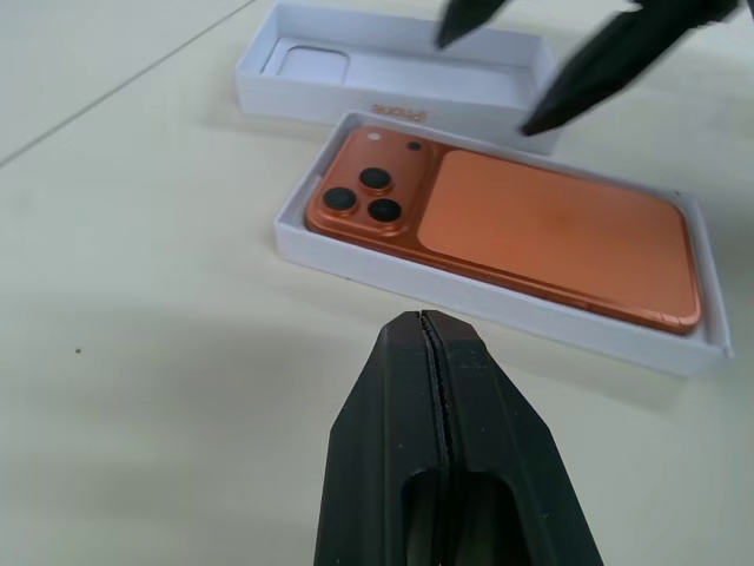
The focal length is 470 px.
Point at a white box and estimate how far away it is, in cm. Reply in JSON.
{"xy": [304, 243], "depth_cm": 18.5}
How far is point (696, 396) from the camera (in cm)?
17.6
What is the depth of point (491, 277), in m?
0.17
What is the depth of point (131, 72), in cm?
28.3
